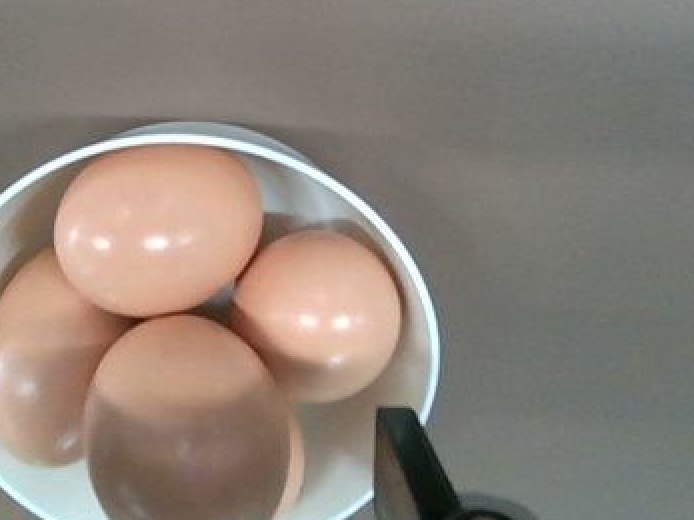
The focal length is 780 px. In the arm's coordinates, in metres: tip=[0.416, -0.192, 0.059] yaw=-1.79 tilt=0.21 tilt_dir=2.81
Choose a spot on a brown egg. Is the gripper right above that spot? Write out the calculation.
Brown egg: at (185, 411)
Spot straight below the gripper: (182, 430)
Error right in the picture ≈ 0.001 m
Error up in the picture ≈ 0.005 m
Picture right, in the arm's axes = (cos(yaw), sin(yaw)) = (cos(-1.79), sin(-1.79)) = (-0.217, -0.976)
Picture up, in the arm's axes = (-sin(yaw), cos(yaw)) = (0.976, -0.217)
Move = error right × picture right + error up × picture up = 0.001 × (-0.217, -0.976) + 0.005 × (0.976, -0.217) = (0.005, -0.002) m
Goal = tip + move = (0.416, -0.192) + (0.005, -0.002) = (0.421, -0.194) m
Distance to move = √(0.005² + (-0.002)²) = 0.005 m
Lined up (within 0.02 m)? 0.005 < 0.02, so yes
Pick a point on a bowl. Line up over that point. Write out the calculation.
Bowl: at (13, 231)
Spot straight below the gripper: (182, 430)
Error right in the picture ≈ -0.044 m
Error up in the picture ≈ 0.028 m
Picture right, in the arm's axes = (cos(yaw), sin(yaw)) = (cos(-1.79), sin(-1.79)) = (-0.217, -0.976)
Picture up, in the arm's axes = (-sin(yaw), cos(yaw)) = (0.976, -0.217)
Move = error right × picture right + error up × picture up = -0.044 × (-0.217, -0.976) + 0.028 × (0.976, -0.217) = (0.037, 0.037) m
Goal = tip + move = (0.416, -0.192) + (0.037, 0.037) = (0.453, -0.155) m
Distance to move = √(0.037² + 0.037²) = 0.052 m
Lined up before the move (within 0.02 m)? 0.052 ≥ 0.02, so no
